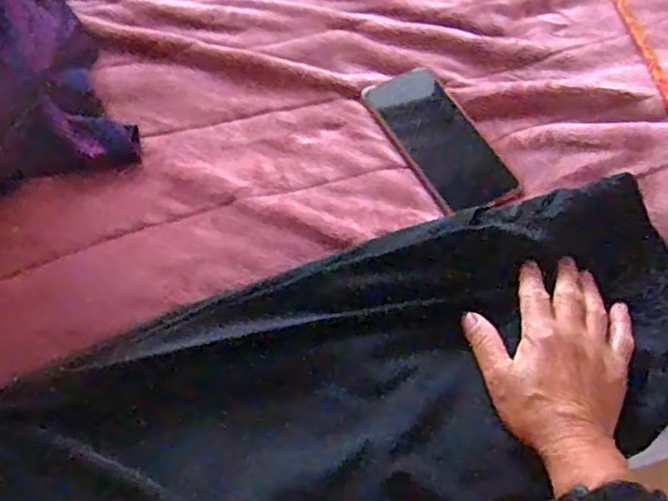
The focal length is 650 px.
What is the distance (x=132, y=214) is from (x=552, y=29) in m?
0.476

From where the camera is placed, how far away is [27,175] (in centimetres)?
55.3

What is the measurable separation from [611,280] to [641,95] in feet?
0.731

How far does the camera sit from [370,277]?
516 mm

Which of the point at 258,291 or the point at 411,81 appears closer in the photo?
the point at 258,291

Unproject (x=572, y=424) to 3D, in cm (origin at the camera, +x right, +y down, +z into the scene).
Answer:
(16.2, 11.8, 44.1)

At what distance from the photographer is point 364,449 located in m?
0.487

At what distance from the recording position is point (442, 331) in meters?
0.511

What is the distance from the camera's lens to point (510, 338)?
0.502 metres

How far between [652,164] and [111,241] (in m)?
0.487

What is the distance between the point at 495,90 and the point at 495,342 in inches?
10.63

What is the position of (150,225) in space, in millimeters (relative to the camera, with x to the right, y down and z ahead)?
(-154, -21, 545)

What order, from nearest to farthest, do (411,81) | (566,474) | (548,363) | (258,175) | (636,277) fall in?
(566,474)
(548,363)
(636,277)
(258,175)
(411,81)

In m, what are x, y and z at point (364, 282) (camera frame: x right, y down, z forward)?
(0.024, 0.025, 0.514)

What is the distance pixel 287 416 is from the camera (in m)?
0.494

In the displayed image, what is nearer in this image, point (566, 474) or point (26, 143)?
point (566, 474)

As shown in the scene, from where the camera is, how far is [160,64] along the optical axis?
63.7 centimetres

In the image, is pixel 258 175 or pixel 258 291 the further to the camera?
pixel 258 175

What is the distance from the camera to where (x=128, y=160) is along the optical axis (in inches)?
22.70

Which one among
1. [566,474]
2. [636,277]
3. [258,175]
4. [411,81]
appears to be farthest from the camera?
[411,81]

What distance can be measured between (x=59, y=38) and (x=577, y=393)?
540 millimetres

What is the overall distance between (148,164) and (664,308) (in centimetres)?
44.5

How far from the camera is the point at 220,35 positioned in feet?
2.185
